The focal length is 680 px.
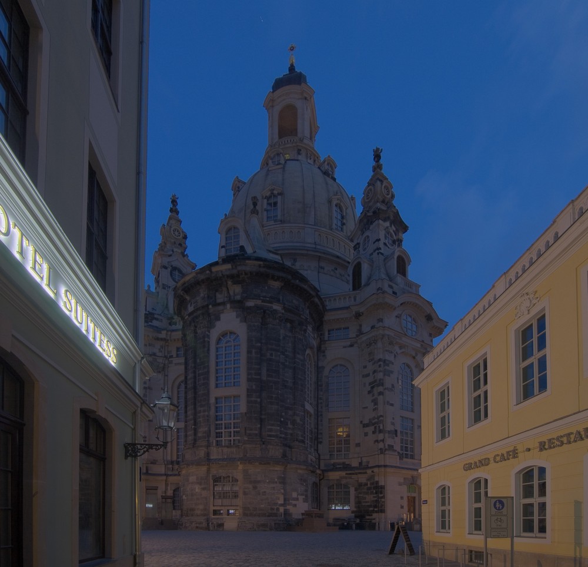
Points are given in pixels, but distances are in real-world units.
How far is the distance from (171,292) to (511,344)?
160 ft

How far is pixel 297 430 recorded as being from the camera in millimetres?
43438

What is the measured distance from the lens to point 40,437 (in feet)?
23.3

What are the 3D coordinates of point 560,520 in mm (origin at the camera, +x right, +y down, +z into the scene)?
(4875, 4343, 12406)

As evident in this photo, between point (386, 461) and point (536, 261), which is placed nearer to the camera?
point (536, 261)

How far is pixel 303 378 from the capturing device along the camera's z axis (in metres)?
45.4

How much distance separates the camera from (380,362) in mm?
47875

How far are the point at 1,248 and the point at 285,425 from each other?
125ft

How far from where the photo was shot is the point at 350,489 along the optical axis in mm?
47719

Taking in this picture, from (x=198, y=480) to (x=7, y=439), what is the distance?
36.6 m

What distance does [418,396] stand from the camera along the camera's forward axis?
50500 mm

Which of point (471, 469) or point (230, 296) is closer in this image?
point (471, 469)

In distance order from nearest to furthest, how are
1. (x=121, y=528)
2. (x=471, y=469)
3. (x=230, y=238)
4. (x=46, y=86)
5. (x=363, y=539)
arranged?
(x=46, y=86), (x=121, y=528), (x=471, y=469), (x=363, y=539), (x=230, y=238)

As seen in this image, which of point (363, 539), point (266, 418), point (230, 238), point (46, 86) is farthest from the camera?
point (230, 238)

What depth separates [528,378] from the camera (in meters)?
14.8

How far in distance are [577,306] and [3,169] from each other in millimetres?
10276

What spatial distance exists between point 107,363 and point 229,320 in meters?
33.8

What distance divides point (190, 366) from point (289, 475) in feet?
31.5

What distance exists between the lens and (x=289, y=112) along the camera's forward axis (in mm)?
74688

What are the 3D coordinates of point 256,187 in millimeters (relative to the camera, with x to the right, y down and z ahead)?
(-3584, -9113, 64125)

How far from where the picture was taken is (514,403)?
15.2 meters

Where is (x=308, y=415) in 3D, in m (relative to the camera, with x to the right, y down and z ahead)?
(1.00, 9.15, 46.94)
